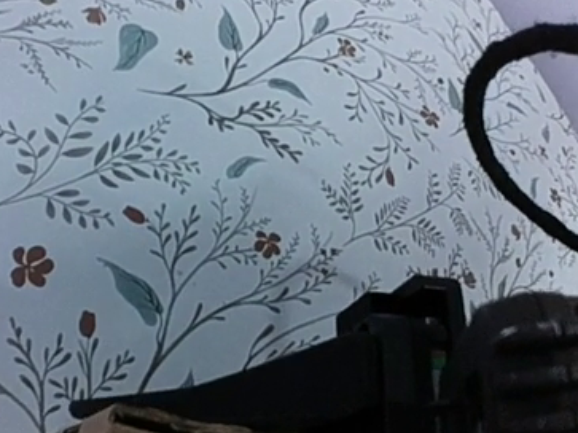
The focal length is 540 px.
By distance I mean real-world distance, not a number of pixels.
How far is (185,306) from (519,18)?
1.822 ft

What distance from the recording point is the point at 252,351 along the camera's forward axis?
0.217 m

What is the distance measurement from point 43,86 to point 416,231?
0.211 meters

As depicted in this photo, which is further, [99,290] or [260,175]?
[260,175]

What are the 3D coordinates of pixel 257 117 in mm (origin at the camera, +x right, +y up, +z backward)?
(-16, 50, -270)

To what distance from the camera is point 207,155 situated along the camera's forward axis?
24.4 centimetres

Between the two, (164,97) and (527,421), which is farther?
(164,97)

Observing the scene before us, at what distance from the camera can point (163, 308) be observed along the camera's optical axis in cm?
20.3

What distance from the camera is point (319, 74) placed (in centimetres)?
31.3

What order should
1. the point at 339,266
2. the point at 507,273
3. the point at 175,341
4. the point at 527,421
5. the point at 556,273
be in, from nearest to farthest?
the point at 527,421, the point at 175,341, the point at 339,266, the point at 507,273, the point at 556,273

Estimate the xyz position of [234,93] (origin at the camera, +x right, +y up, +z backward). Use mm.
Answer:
(-27, 63, -269)

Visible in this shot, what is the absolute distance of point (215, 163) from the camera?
0.245 m

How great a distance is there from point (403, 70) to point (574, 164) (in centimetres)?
24.5

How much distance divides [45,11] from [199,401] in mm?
196

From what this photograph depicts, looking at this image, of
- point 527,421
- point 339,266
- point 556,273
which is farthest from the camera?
point 556,273

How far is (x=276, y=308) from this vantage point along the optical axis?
0.233 meters

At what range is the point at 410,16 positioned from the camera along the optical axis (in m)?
0.413

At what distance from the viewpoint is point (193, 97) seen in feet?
0.828

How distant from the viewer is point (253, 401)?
12.1 centimetres

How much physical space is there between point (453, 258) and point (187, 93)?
181mm

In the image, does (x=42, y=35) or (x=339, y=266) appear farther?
(x=339, y=266)

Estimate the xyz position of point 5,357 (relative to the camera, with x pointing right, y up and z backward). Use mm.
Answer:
(-95, -48, -162)

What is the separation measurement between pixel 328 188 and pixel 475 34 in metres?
0.298
